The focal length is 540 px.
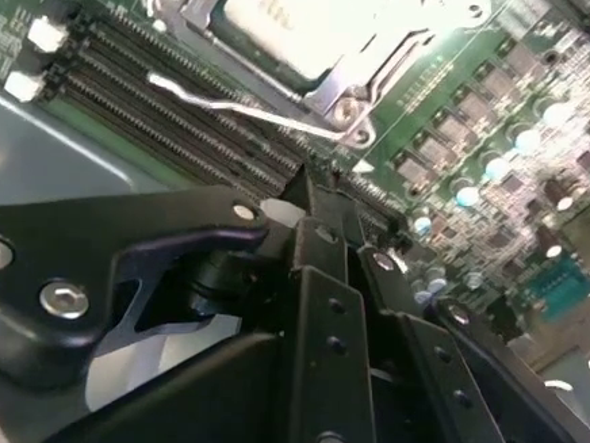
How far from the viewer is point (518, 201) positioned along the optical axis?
0.696 ft

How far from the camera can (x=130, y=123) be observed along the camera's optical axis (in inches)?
7.75

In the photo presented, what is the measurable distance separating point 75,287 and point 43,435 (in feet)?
0.06

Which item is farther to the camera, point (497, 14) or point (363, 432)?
point (497, 14)

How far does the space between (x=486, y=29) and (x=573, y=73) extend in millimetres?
35

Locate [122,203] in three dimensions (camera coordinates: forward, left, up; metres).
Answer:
(0.094, 0.030, 0.003)

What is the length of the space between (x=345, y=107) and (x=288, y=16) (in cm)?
3.6

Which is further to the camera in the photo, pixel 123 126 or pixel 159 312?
pixel 123 126

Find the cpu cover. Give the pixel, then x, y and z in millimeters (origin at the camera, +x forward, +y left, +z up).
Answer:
(395, 45), at (176, -33, 57)

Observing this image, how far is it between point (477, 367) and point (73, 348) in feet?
0.25

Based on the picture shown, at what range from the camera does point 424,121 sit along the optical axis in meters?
0.20

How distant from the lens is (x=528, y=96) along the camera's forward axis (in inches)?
7.47

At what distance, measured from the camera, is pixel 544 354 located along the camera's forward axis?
22.2cm

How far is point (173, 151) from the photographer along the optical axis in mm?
203

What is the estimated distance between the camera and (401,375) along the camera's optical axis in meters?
0.09

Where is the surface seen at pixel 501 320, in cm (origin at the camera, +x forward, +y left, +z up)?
(23.2, -8.9, -4.3)

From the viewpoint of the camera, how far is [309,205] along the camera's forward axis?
136mm

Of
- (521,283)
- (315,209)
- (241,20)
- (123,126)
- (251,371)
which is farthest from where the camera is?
(521,283)
